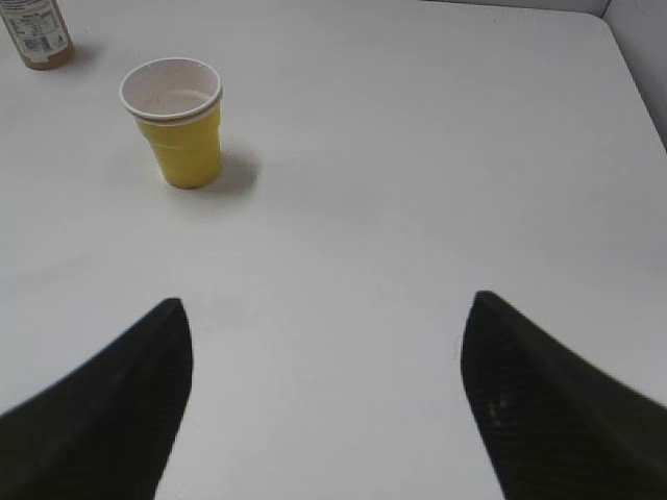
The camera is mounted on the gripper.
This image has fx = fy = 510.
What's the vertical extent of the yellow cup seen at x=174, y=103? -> 83 millimetres
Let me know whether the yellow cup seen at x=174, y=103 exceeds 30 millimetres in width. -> Yes
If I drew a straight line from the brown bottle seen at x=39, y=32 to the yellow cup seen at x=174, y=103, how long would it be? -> 186 millimetres
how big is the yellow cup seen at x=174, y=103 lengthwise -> 95 millimetres
